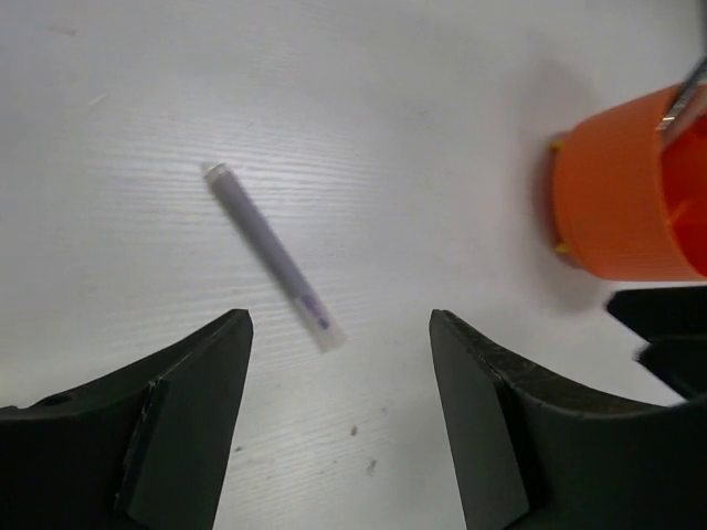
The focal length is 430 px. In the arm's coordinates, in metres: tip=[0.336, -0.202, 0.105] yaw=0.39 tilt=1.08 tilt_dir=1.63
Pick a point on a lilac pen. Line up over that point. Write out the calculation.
Lilac pen: at (222, 179)
Spot straight below the gripper: (253, 316)
Error right in the picture: about -0.019 m
Error up in the picture: about 0.073 m
Picture right, in the arm's axes = (cos(yaw), sin(yaw)) = (cos(0.39), sin(0.39)) = (0.925, 0.380)
Picture up, in the arm's axes = (-sin(yaw), cos(yaw)) = (-0.380, 0.925)
Move = error right * picture right + error up * picture up = -0.019 * (0.925, 0.380) + 0.073 * (-0.380, 0.925) = (-0.045, 0.060) m
Goal = tip + move = (0.336, -0.202) + (-0.045, 0.060) = (0.291, -0.142) m
Length of the move = sqrt((-0.045)^2 + 0.060^2) = 0.075 m
Already lined up (within 0.02 m)? 0.075 >= 0.02, so no
